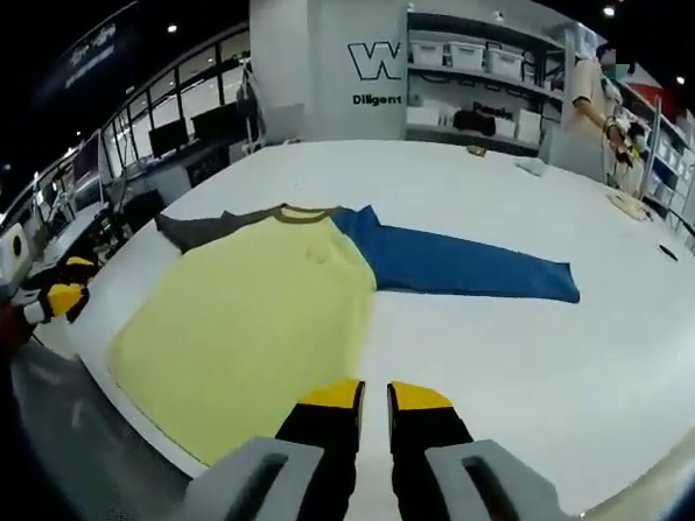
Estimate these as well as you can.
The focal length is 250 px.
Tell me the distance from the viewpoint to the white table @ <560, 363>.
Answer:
17.0 cm
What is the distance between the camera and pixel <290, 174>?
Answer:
67.9 cm
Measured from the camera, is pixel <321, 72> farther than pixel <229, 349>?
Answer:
yep
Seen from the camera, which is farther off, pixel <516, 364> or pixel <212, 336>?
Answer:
pixel <212, 336>
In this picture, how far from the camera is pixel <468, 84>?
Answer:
180.5 cm
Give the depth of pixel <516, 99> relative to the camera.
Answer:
170.6 cm
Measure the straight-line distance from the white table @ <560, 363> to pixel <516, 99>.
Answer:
281.6 cm
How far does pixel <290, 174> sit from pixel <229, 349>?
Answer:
56.7 cm
